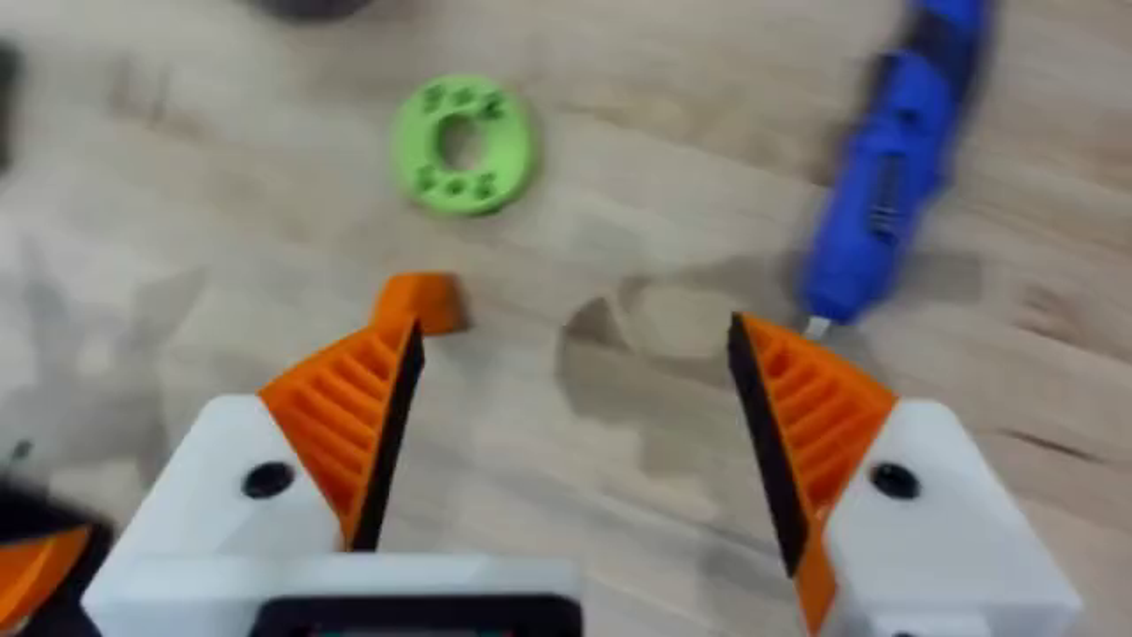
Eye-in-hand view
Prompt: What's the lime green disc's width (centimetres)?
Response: Probably around 9.0 centimetres.

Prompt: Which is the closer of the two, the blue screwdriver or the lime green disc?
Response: The blue screwdriver, I think.

